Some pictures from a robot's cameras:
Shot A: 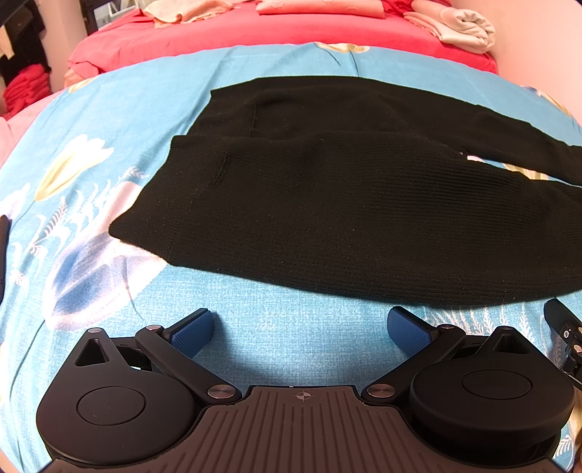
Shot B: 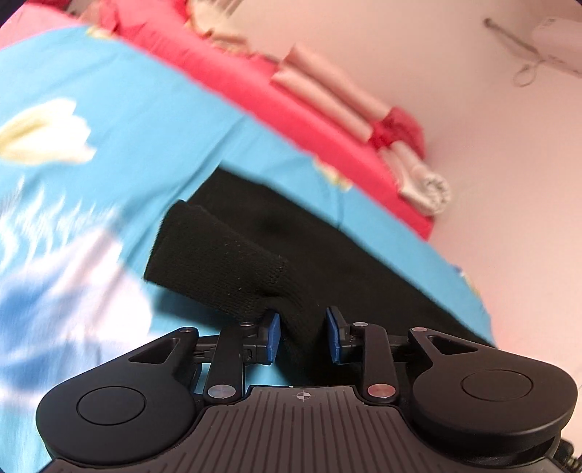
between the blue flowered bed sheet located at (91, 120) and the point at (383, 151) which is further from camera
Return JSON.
{"result": "point at (383, 151)"}
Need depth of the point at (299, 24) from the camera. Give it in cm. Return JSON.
{"result_cm": 116.7}
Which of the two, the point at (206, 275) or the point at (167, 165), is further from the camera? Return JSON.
{"result": "point at (167, 165)"}
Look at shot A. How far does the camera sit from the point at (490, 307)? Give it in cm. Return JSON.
{"result_cm": 14.8}
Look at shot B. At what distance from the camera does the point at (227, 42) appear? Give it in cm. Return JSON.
{"result_cm": 91.1}
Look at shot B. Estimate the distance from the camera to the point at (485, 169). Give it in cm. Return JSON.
{"result_cm": 111.7}
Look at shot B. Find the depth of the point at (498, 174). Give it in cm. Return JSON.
{"result_cm": 103.2}
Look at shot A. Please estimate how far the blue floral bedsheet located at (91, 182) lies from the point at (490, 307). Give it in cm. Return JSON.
{"result_cm": 41.3}
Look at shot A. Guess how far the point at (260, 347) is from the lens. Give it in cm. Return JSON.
{"result_cm": 14.4}
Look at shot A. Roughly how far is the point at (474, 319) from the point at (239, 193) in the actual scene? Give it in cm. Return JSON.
{"result_cm": 18.4}
